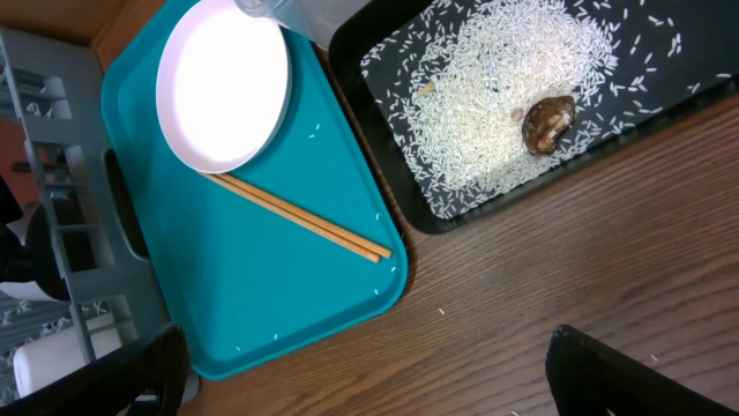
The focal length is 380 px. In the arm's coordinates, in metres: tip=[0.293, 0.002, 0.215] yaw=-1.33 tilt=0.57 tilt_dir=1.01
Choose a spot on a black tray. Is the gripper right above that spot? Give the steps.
Black tray: pixel (707, 53)
Spot straight below the gripper: (483, 242)
Error right in the image: about 0.135 m
Error up in the image: about 0.127 m
Image right, in the arm's axes = (cos(yaw), sin(yaw)) = (cos(-1.33), sin(-1.33)) = (0.238, -0.971)
Image up, in the arm's axes = (-sin(yaw), cos(yaw)) = (0.971, 0.238)
Move = error right * image right + error up * image up = 0.135 * (0.238, -0.971) + 0.127 * (0.971, 0.238) = (0.155, -0.101) m
Target = tip + move = (0.293, 0.002) + (0.155, -0.101) = (0.448, -0.099) m
Distance to move = sqrt(0.155^2 + (-0.101)^2) = 0.185 m
Lined up (within 0.02 m)? 0.185 >= 0.02, so no
